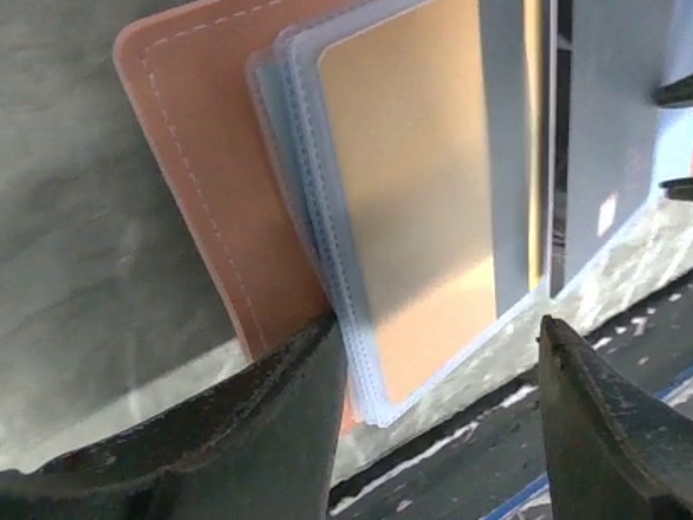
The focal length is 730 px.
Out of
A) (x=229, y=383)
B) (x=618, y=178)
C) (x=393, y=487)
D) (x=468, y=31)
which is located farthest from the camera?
(x=393, y=487)

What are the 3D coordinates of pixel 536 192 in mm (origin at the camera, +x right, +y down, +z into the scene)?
(44, -16, 162)

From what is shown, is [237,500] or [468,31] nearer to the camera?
[237,500]

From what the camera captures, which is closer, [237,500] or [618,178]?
[237,500]

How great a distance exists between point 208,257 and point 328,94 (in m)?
0.035

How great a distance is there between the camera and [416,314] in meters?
0.155

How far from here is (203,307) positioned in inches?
5.82

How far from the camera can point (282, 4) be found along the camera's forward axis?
117 millimetres

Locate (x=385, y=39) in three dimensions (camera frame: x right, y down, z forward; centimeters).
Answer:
(0.7, -3.6, 11.8)

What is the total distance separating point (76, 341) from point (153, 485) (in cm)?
7.5

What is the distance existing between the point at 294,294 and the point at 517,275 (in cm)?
6.0

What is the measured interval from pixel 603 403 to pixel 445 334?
0.074 metres

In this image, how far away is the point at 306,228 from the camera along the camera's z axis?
0.133 meters

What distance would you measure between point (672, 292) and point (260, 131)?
0.204 m

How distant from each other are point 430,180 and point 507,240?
0.034 metres

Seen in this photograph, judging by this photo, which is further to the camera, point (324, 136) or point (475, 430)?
point (475, 430)

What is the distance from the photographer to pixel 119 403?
0.490 feet

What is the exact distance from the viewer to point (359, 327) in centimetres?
14.6

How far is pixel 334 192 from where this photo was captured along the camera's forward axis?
12.7cm

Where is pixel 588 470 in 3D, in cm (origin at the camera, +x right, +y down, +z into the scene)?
(2.9, 2.6, 8.5)

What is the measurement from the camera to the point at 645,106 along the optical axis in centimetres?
17.4

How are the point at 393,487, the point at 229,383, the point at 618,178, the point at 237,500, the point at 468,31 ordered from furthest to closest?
1. the point at 393,487
2. the point at 618,178
3. the point at 468,31
4. the point at 229,383
5. the point at 237,500

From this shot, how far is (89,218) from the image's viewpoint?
0.126 m
